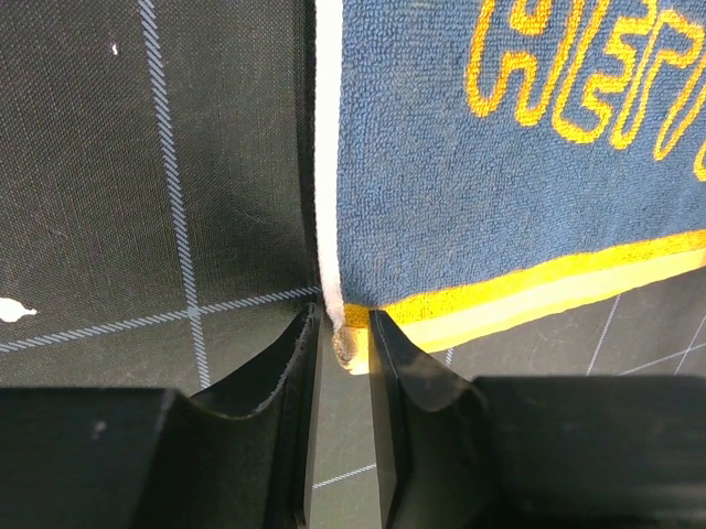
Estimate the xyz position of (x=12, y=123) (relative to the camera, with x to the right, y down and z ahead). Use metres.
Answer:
(-0.077, -0.032, 0.096)

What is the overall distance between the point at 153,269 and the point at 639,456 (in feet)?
0.403

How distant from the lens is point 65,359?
0.413ft

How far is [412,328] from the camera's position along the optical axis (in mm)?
167

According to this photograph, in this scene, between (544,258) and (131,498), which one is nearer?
(131,498)

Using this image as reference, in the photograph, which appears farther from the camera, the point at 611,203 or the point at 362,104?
the point at 611,203

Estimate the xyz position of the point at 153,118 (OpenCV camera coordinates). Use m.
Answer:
(-0.050, -0.037, 0.107)

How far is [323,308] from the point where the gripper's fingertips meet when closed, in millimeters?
10

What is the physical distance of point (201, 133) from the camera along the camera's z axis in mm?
113

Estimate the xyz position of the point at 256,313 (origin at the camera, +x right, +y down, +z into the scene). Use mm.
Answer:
(-33, 16, 145)

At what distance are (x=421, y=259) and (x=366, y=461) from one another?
0.112 metres

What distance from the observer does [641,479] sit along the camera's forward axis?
3.0cm

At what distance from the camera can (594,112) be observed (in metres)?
0.151

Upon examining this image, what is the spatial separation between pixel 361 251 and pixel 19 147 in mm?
94

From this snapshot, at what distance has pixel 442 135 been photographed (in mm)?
134

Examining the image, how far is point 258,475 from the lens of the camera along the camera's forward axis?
0.189ft

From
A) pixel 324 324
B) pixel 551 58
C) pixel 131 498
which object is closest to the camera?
pixel 131 498

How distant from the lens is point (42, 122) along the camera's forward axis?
0.098 m

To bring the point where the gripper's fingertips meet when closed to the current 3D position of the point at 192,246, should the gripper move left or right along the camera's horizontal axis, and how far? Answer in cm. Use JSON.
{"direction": "left", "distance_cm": 4.4}

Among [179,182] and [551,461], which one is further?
[179,182]

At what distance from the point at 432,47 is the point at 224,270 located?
3.50 inches

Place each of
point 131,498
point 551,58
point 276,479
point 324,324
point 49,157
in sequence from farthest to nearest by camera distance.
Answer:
point 324,324
point 551,58
point 49,157
point 276,479
point 131,498

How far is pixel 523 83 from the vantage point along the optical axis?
134mm

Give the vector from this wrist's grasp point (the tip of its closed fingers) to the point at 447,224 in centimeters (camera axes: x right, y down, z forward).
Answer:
(3.6, -3.3, 0.3)

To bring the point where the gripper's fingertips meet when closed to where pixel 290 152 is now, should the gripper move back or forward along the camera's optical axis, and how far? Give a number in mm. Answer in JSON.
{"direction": "back", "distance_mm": 24}

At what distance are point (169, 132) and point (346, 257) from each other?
0.063m

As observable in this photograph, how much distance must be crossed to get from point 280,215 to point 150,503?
0.106 metres
